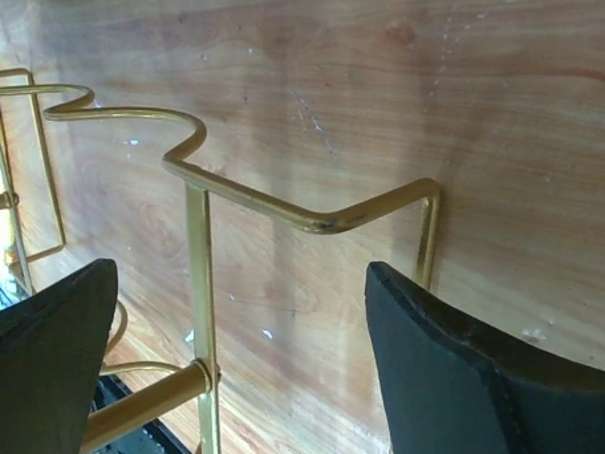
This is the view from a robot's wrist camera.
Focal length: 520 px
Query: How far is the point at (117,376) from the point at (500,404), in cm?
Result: about 40.8 cm
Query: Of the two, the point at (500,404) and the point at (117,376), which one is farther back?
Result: the point at (117,376)
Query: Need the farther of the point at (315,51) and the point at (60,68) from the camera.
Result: the point at (60,68)
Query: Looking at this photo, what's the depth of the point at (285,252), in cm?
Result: about 20.2 cm
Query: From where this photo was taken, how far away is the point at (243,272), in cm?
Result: about 22.9 cm
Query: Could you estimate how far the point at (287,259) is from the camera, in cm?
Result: about 20.3 cm
